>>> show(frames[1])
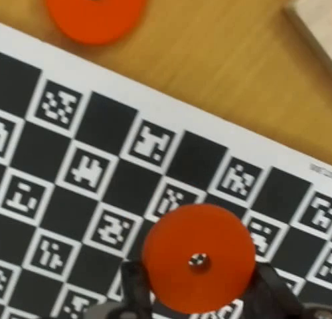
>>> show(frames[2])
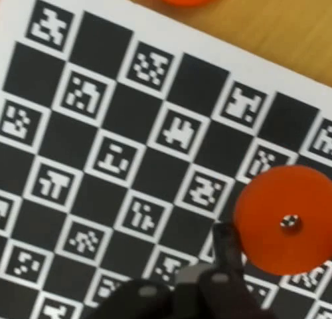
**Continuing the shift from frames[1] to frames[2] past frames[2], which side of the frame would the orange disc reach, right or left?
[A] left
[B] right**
B

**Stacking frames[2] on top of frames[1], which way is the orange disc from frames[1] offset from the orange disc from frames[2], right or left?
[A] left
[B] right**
A

